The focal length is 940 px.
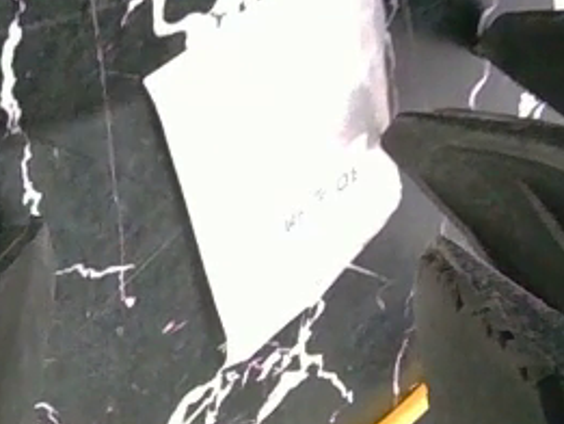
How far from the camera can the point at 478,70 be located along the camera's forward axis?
0.246 meters

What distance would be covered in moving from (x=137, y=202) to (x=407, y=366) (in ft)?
0.569

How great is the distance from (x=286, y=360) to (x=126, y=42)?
12.6cm

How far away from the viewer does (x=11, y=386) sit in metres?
0.125

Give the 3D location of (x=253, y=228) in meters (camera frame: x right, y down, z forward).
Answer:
(-0.006, 0.003, 0.202)

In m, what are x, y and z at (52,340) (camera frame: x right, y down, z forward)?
(-0.043, 0.024, 0.177)

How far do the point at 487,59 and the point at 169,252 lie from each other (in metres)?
0.103

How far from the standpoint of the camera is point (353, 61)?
0.650 feet

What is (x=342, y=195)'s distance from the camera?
22.4cm

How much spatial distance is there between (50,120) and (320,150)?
0.074m

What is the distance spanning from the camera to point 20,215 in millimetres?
153

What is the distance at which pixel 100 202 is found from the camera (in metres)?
0.166

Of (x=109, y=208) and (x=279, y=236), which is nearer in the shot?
(x=109, y=208)

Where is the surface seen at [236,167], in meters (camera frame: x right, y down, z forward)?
(-0.009, -0.009, 0.187)

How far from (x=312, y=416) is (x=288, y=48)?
141mm

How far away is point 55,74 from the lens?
0.469ft

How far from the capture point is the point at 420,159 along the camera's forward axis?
208 millimetres

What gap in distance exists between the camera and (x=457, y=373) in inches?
4.64

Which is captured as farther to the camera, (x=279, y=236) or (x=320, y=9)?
(x=279, y=236)

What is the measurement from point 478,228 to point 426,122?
2.6 centimetres
